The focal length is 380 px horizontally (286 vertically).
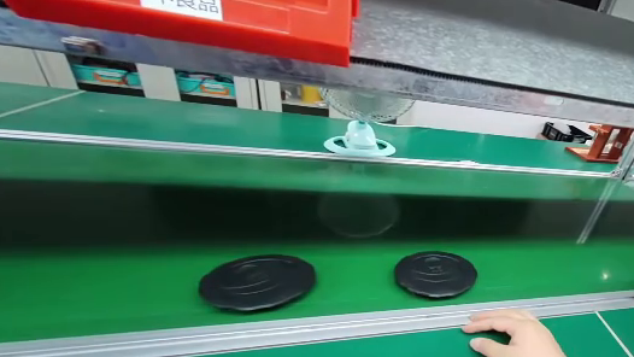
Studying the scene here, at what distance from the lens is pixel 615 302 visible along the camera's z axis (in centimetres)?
44.5

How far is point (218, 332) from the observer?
477 millimetres

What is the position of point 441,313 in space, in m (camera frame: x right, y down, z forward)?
(0.145, 0.239, 0.478)

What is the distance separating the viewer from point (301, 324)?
1.577ft

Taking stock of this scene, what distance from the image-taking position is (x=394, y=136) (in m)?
2.934

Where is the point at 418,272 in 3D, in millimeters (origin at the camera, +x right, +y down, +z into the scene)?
(124, 174, 524)

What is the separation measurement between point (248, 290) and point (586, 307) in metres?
0.468

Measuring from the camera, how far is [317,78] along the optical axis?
31.2 cm

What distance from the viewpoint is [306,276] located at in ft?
1.782

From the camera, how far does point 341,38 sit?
0.269 m

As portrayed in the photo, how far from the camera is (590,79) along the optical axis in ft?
1.146

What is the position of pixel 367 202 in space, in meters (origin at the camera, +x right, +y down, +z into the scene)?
(0.124, 0.086, 1.122)

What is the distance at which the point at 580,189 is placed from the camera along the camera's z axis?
3.983 feet
